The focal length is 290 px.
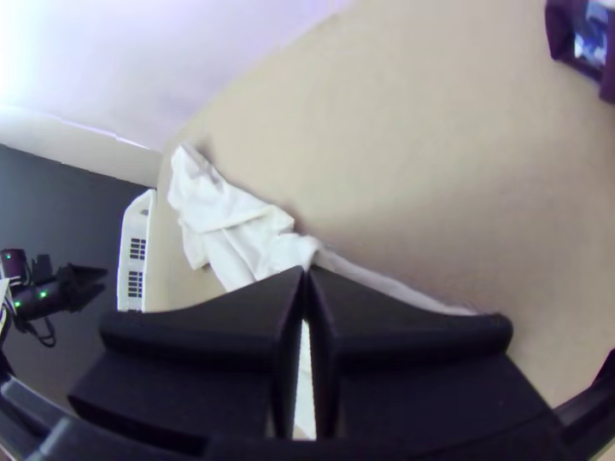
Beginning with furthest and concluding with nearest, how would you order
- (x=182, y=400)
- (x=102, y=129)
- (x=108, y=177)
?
(x=108, y=177) → (x=102, y=129) → (x=182, y=400)

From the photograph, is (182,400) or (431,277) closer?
(182,400)

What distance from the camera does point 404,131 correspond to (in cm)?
24.2

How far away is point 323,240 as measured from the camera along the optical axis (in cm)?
29.2

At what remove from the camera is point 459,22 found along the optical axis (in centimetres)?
20.4

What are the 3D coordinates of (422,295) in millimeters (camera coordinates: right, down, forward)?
(89, 53, 213)

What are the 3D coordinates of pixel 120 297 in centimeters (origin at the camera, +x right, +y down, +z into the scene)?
(-68.8, 27.0, 91.5)

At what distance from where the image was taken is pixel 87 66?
0.511 metres

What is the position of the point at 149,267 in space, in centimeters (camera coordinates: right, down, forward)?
(-39.9, 10.4, 66.9)

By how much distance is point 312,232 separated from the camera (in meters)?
0.303

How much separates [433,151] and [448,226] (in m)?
0.064

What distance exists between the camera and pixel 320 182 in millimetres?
306

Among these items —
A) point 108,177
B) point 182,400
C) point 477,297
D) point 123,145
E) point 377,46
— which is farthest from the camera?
point 108,177

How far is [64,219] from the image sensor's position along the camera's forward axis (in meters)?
1.146

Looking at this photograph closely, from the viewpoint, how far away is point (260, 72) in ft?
1.427

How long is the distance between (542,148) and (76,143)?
4.792 ft

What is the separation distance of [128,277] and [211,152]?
742 mm

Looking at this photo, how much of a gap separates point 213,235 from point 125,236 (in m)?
0.808

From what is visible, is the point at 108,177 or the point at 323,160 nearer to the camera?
the point at 323,160

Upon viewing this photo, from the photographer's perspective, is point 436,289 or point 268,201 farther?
point 268,201

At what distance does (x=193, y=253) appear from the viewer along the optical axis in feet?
1.476

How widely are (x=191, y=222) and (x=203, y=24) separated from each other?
1.334 feet

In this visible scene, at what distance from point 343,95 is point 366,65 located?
4.3 cm
